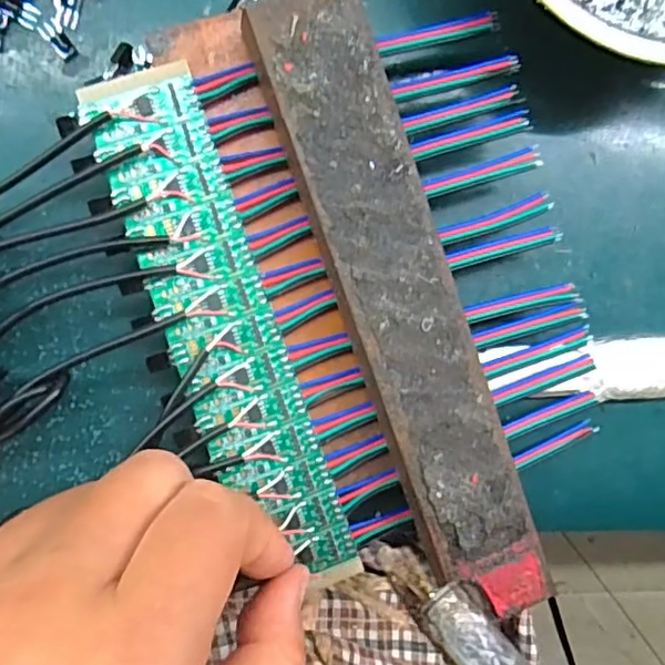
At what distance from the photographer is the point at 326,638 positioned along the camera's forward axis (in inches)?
10.87

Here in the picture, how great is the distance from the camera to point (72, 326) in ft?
0.683

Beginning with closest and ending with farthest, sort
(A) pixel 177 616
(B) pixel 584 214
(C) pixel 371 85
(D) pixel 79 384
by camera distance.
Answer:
(A) pixel 177 616 → (C) pixel 371 85 → (D) pixel 79 384 → (B) pixel 584 214

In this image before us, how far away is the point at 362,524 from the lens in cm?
20.9

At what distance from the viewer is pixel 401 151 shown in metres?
0.184

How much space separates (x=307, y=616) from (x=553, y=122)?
0.232 m

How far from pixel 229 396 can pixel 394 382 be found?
0.051 m

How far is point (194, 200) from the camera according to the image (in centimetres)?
19.5

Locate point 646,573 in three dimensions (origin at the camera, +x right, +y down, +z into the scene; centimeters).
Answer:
(49.6, 38.1, 102.4)

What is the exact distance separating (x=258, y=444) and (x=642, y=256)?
152mm

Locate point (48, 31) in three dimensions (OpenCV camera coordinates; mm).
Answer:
(-88, -93, 201)

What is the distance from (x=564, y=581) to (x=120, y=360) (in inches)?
38.93

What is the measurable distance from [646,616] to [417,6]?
108.1 cm

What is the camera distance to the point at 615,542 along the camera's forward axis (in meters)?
1.016

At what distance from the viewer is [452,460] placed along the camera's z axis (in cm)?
19.1

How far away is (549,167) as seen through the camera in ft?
0.753

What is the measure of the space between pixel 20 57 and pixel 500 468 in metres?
0.194

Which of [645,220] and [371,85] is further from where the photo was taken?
[645,220]

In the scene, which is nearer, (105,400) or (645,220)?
(105,400)

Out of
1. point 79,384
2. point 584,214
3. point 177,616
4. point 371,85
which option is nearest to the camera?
point 177,616

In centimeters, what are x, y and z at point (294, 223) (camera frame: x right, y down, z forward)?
(-1.2, -3.4, 20.0)

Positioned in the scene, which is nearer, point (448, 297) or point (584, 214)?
point (448, 297)

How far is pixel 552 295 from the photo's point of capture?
0.214 metres
